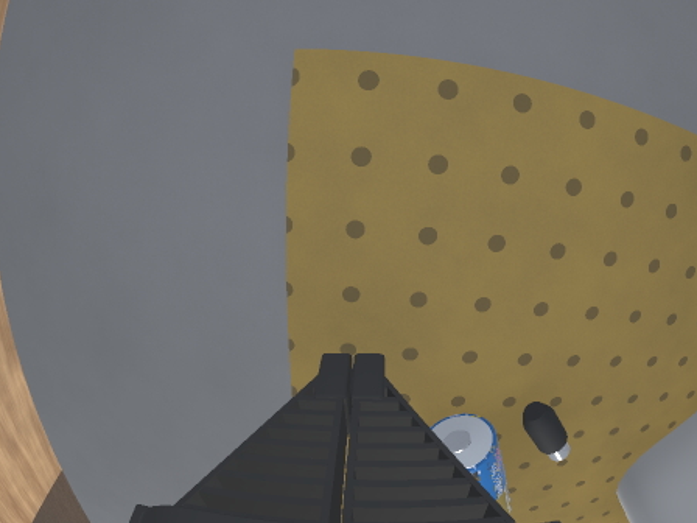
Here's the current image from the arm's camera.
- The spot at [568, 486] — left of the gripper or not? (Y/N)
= N.
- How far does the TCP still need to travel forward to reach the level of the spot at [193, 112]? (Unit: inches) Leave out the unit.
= 1.3
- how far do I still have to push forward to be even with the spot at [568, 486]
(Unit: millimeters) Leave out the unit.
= 26
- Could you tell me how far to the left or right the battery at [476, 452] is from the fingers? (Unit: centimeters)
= 4.5 right
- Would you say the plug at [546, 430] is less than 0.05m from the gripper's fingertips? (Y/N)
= N.
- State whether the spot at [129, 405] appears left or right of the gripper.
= left
